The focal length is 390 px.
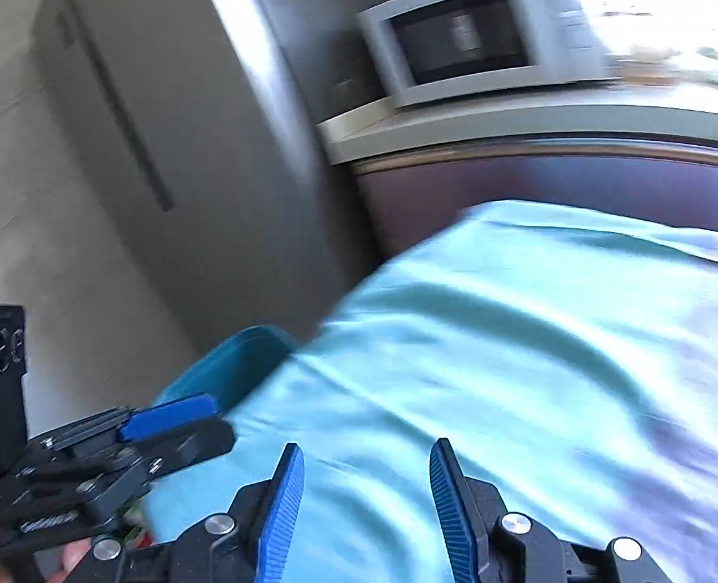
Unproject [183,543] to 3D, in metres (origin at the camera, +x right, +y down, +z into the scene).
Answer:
(-0.037, 0.050, 0.060)

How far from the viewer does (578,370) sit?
0.192 meters

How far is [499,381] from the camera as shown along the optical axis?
0.209 meters

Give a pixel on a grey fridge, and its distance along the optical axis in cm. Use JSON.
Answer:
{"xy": [174, 114], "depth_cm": 70.3}

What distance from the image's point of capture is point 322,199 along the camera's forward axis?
2.307 feet

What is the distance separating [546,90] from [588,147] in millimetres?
219

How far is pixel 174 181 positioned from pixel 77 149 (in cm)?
61.6

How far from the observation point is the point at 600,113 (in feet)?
1.353

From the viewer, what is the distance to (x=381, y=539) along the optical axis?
0.501ft

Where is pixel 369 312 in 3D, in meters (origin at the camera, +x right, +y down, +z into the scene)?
(0.008, 0.017, 0.314)

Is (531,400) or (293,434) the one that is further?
(293,434)

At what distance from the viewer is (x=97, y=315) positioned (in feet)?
3.814

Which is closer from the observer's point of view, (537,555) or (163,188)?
(537,555)

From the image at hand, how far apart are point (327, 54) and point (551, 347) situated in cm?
73.5

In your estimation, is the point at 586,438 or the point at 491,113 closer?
the point at 586,438

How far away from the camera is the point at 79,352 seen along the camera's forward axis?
1.101 metres

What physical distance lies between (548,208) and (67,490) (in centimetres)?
43.0

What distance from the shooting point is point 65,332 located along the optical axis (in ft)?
3.477
